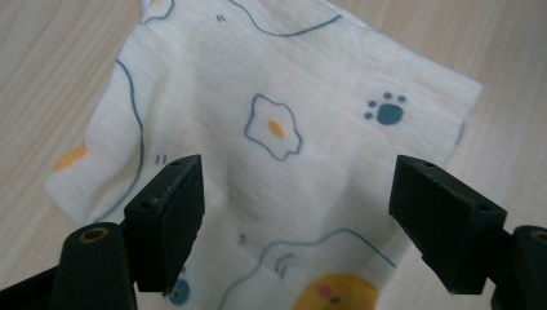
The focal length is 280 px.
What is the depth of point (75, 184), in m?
0.11
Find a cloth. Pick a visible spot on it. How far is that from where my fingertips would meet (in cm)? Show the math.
Where the fingertips would meet: at (297, 173), depth ≈ 11.4 cm
Cloth: at (265, 85), depth ≈ 13.4 cm
Forward = object depth − fingertip depth = 13.4 − 11.4 = 2.0 cm
Right of the fingertips ≈ -1.4 cm
Down from the fingertips ≈ -4.1 cm
Distance = √(forward² + right² + down²) = √(2.0² + (-1.4)² + (-4.1)²) = 4.8 cm
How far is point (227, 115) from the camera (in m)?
0.13
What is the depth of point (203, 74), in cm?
13.7
